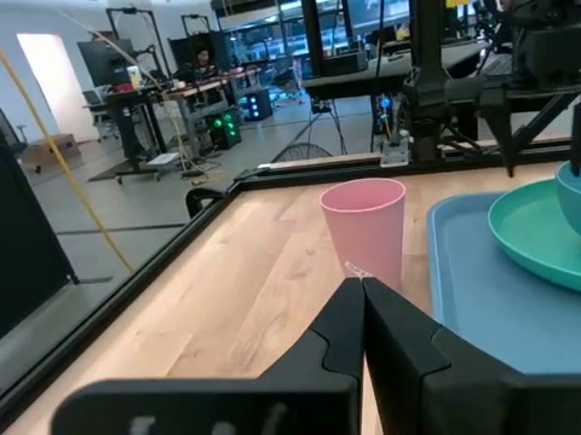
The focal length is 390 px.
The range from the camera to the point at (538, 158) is 65 cm.
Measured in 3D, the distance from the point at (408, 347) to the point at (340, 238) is 31 cm.
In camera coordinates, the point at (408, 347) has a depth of 7 cm.
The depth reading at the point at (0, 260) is 233 cm.
